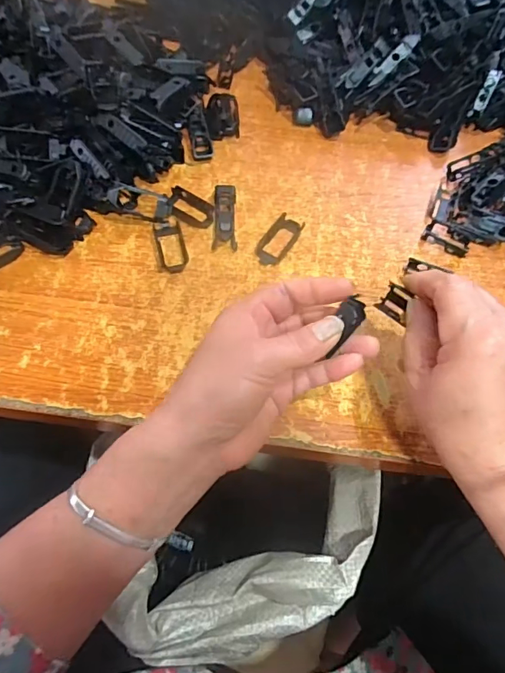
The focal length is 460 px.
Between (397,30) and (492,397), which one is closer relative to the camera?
(492,397)

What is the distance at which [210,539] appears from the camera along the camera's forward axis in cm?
68.1

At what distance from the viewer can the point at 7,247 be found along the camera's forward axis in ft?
1.218

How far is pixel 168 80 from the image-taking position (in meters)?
0.411

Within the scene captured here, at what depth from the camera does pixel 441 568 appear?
0.467 metres

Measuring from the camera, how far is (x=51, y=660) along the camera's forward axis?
9.38 inches

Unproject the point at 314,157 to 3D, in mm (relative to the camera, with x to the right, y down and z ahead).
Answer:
(59, -173, 447)

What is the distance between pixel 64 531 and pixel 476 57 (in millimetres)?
536

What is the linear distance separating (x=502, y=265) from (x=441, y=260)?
52mm

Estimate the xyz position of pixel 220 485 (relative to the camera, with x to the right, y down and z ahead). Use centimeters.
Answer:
(-4.8, 22.4, 69.7)

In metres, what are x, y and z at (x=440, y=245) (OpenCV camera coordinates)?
(0.162, -0.078, 0.399)

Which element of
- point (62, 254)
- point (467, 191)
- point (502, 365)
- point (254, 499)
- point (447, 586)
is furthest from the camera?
point (254, 499)

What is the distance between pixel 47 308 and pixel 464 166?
390mm

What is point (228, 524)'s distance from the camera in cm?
68.7

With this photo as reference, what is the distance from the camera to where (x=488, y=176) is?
0.418 meters

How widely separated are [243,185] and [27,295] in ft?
0.682

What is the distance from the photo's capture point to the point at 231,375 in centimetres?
24.8

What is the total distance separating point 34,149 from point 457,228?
0.363 m

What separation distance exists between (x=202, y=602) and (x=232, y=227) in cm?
30.9

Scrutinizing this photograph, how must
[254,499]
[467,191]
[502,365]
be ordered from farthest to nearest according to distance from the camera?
[254,499]
[467,191]
[502,365]

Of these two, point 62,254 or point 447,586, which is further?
point 447,586

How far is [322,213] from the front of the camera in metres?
0.414

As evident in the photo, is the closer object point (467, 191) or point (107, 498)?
point (107, 498)
